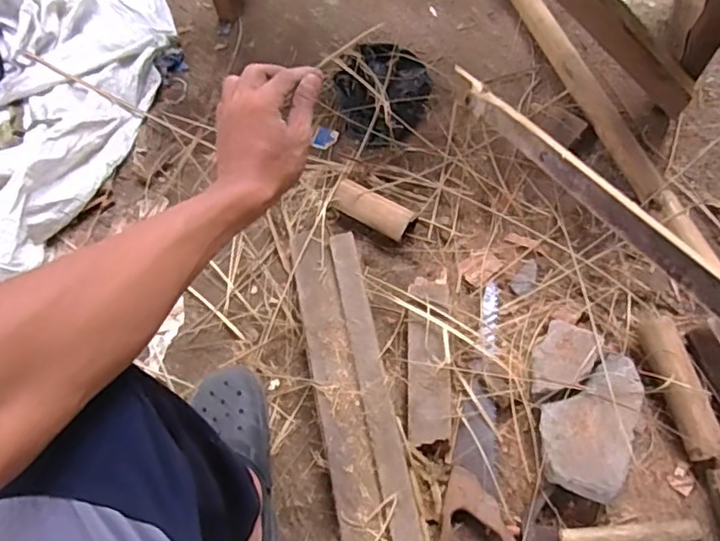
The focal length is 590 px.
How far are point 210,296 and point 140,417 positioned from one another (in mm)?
566

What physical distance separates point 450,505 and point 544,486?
12.4cm

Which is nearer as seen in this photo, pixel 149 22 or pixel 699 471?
pixel 699 471

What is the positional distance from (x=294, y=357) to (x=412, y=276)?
0.728 ft

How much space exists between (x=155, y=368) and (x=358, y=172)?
0.448 m

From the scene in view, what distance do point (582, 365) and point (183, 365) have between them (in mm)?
585

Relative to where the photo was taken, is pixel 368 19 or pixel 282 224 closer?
pixel 282 224

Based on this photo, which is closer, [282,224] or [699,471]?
[699,471]

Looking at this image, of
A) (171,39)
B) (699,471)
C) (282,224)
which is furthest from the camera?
(171,39)

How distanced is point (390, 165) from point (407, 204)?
7.8cm

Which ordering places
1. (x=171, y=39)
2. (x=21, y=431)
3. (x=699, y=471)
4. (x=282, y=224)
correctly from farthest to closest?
(x=171, y=39) → (x=282, y=224) → (x=699, y=471) → (x=21, y=431)

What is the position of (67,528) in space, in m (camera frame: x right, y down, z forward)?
(-0.162, 0.142, 0.333)

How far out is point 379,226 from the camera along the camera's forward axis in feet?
3.020

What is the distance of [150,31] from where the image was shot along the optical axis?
44.75 inches

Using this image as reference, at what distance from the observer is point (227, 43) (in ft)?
3.763

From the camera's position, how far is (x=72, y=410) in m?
0.322

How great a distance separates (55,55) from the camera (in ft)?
3.787

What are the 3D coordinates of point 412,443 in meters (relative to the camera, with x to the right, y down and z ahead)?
(0.072, 0.234, 0.796)

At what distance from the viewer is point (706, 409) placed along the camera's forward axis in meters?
0.739

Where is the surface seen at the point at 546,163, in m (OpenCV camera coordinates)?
(0.195, -0.112, 0.603)

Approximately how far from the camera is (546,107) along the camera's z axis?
3.260 feet

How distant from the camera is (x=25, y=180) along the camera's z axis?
95.1 cm

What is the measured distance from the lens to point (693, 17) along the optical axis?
899 millimetres
